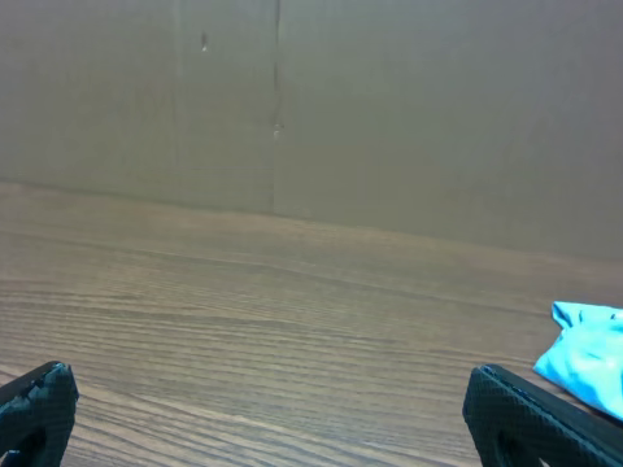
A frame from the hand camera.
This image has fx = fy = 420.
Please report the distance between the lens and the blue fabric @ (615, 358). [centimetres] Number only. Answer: 33.5
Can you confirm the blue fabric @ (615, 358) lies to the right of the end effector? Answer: Yes
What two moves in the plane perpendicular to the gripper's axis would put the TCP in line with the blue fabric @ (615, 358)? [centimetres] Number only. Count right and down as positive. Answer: [27.7, 16.1]
